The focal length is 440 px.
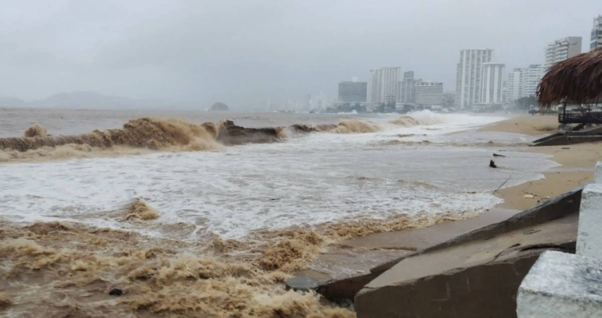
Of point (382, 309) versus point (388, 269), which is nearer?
point (382, 309)

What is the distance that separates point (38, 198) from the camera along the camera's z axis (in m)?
7.58

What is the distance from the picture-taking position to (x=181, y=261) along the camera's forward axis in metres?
4.61

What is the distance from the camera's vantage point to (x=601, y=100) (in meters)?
5.44

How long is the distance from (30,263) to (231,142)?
19.5m

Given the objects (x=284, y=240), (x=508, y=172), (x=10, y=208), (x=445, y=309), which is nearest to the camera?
(x=445, y=309)

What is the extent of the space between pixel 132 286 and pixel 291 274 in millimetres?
1497

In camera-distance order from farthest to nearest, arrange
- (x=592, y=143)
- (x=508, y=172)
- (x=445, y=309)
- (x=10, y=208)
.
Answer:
(x=592, y=143) → (x=508, y=172) → (x=10, y=208) → (x=445, y=309)

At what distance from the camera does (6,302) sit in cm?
364

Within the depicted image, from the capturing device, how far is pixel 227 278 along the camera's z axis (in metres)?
4.22

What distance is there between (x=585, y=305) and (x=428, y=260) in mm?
1850

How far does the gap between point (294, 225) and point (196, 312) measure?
8.54ft

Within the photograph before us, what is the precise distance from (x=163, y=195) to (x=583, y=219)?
24.0ft

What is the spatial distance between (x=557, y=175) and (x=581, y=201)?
9.34 metres

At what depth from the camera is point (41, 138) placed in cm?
1655

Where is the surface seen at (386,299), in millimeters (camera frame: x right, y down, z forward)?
(510, 839, 2633)

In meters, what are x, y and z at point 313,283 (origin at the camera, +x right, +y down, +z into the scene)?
(0.11, 1.10, 3.89)

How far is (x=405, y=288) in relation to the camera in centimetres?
256

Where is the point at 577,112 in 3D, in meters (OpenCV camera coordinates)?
(19.82, -3.36, 31.64)

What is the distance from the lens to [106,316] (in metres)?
3.51

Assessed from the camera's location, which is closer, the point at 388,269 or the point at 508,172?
the point at 388,269

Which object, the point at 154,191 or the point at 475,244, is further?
the point at 154,191

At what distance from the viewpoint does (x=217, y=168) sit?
1230 cm
